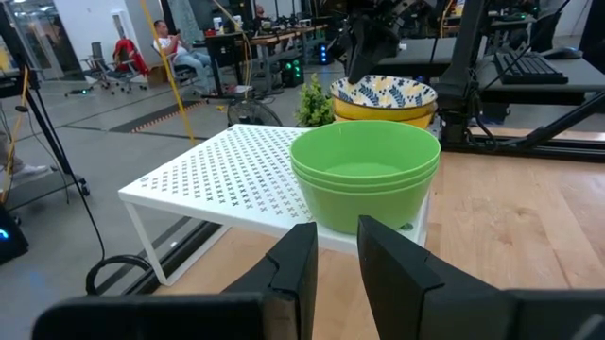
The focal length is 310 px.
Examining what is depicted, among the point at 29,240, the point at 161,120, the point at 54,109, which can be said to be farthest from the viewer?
the point at 54,109

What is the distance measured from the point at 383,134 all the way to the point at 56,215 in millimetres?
2762

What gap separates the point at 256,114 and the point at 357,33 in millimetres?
2468

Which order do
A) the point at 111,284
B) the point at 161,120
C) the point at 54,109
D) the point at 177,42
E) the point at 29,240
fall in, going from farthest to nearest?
the point at 54,109, the point at 177,42, the point at 161,120, the point at 29,240, the point at 111,284

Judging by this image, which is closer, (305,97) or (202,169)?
(202,169)

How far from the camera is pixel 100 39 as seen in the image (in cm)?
513.9

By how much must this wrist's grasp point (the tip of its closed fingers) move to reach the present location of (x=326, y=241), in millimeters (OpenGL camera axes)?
(8, -38, -144)

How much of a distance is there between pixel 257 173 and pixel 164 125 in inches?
151.88

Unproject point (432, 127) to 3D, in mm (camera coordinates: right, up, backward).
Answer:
(315, 114, -755)

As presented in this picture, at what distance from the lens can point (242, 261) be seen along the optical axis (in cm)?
46.0

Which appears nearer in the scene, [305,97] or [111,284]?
[305,97]

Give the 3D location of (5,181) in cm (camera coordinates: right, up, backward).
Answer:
(-223.9, -6.7, -226.0)

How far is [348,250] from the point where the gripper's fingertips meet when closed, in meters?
0.146

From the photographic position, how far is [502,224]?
0.475 metres

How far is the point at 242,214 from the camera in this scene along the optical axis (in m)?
0.287

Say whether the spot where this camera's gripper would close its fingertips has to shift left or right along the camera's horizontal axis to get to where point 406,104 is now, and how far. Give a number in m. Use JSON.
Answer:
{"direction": "right", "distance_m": 0.114}

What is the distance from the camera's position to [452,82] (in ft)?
2.135

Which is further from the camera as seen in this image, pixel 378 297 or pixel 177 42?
pixel 177 42

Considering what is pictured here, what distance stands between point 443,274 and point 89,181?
3249 millimetres

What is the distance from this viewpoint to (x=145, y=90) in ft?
17.657

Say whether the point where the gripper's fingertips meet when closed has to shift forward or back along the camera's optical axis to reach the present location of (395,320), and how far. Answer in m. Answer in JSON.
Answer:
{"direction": "back", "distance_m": 0.037}

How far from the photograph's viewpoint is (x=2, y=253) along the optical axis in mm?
1830

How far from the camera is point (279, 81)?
192.06 inches

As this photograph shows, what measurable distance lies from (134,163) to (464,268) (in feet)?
10.317

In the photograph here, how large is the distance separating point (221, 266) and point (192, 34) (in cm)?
436.4

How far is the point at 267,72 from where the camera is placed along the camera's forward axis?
4.524m

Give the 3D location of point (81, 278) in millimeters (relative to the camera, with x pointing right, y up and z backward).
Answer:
(-1213, -572, -1642)
